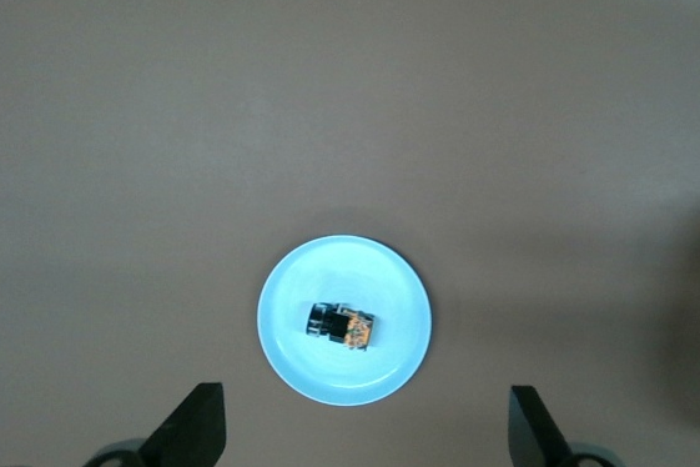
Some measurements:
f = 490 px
**How far does the arm still need to advance before the fingertips are even with the plate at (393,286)?**
The plate: 360 millimetres.

**Lateral shift needed to align the end effector with the switch?**
48 millimetres left.

**How far ahead of the fingertips is the switch, measured along the gripper's pointing direction?**
335 millimetres.

**What is the lateral distance, with direction, from the gripper tips to the plate?**
About 6 millimetres right.

